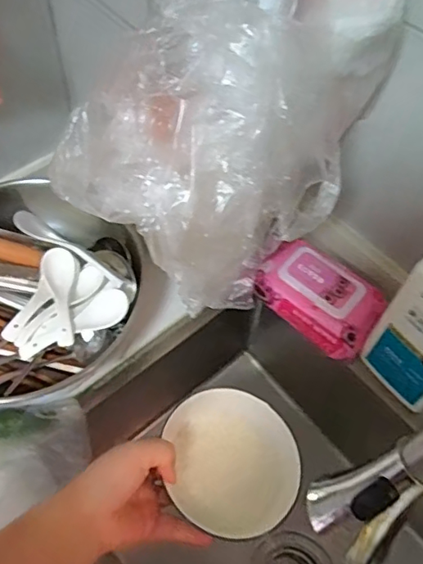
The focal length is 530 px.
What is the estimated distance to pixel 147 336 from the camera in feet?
2.253

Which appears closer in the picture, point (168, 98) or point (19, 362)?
point (168, 98)

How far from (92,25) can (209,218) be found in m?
0.379

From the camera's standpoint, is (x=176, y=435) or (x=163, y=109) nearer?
(x=163, y=109)

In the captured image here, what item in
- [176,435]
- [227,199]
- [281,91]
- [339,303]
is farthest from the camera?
[339,303]

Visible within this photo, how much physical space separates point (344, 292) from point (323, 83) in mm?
311

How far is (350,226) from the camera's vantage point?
0.716m

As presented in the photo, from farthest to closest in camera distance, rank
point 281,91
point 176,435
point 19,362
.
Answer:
point 19,362 → point 176,435 → point 281,91

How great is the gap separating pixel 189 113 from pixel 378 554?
1.059 feet

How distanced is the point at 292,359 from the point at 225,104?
0.693 meters

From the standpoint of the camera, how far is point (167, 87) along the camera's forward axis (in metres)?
0.401

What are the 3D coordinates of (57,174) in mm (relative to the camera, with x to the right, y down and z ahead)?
(-131, -91, 431)

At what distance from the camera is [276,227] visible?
18.96 inches

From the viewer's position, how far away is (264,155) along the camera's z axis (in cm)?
39.5

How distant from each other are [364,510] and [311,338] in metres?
0.332

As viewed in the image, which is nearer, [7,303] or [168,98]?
[168,98]

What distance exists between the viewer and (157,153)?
406 mm

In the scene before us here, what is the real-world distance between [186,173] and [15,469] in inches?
13.35

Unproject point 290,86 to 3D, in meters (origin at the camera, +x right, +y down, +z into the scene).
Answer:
(0.058, -0.144, 0.382)

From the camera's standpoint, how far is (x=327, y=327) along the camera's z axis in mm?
664

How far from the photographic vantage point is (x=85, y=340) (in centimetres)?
61.5

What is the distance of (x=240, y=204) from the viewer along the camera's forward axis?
0.425 meters

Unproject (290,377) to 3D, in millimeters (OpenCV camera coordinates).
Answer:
(138, 166, 1006)
